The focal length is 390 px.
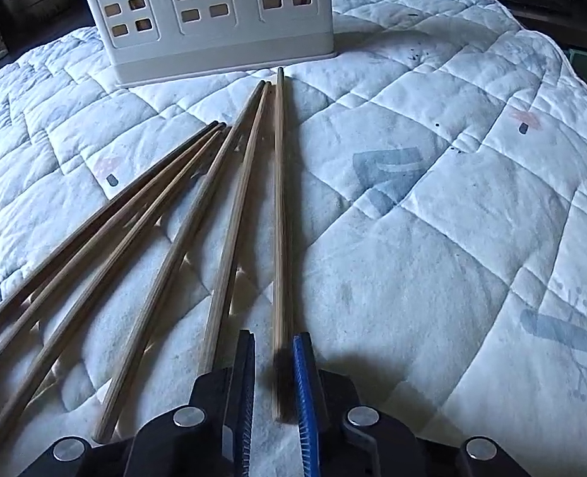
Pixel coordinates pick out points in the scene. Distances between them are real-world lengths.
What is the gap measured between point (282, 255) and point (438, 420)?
88 millimetres

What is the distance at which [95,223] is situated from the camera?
0.595 feet

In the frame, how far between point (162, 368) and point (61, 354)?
0.160ft

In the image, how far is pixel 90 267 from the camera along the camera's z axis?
16.6 centimetres

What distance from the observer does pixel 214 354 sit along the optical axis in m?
0.133

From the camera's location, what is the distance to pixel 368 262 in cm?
15.7

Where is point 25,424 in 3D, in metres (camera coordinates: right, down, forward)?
(-0.106, 0.074, 0.115)

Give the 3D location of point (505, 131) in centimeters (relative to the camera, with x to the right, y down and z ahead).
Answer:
(13.2, -6.6, 21.0)

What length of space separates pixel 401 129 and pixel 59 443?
21.8 centimetres

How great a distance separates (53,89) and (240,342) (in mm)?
365

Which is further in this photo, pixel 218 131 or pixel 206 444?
pixel 218 131

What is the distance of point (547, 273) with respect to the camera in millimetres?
145

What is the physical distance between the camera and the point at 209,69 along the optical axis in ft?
0.938

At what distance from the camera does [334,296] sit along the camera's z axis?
14.8 centimetres

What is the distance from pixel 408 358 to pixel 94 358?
12.0 centimetres

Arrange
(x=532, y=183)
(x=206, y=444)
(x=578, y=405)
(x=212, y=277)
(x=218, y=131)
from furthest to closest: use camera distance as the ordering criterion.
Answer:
1. (x=218, y=131)
2. (x=532, y=183)
3. (x=212, y=277)
4. (x=578, y=405)
5. (x=206, y=444)

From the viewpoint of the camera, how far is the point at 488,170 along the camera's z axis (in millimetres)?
188

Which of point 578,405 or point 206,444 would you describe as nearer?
point 206,444

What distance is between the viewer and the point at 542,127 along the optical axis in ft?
0.695

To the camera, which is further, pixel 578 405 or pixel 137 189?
pixel 137 189

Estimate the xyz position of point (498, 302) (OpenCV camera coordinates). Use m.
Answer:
(0.082, 0.025, 0.139)

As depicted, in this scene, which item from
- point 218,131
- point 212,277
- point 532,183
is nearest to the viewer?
point 212,277

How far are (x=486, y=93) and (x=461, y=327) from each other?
0.618 feet
